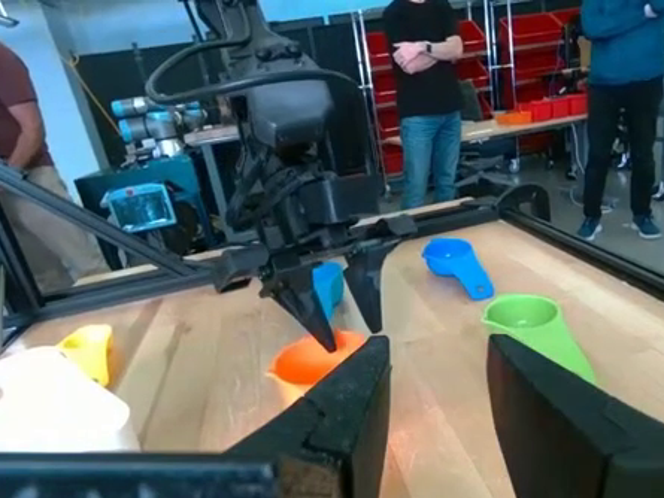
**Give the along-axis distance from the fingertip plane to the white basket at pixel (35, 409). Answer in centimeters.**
roughly 23.1 cm

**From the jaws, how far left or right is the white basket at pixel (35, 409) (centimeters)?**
left: 30.3 cm

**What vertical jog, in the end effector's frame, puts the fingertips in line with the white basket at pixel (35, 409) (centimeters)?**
down: 18.8 cm

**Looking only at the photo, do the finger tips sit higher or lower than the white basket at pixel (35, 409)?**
higher

